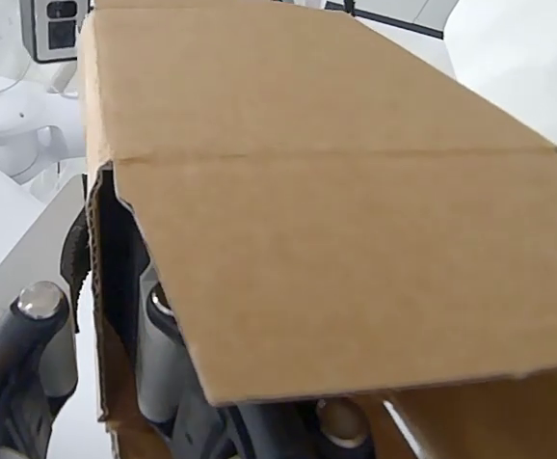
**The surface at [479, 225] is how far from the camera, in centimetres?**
9.6 centimetres

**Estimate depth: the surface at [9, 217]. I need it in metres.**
0.366 metres

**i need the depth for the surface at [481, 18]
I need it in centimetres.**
58.8 centimetres

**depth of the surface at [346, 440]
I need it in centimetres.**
7.5 centimetres

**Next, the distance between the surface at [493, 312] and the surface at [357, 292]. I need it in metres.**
0.022 metres

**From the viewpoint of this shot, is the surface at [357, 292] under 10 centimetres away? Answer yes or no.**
yes

